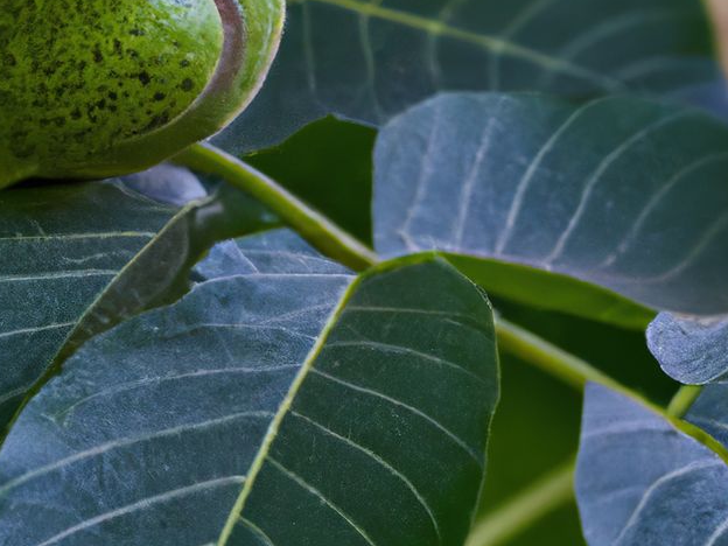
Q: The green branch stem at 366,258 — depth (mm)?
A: ~267 mm.
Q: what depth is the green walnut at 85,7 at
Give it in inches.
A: ~9 in.
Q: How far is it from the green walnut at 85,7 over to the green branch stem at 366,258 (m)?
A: ~0.06 m.
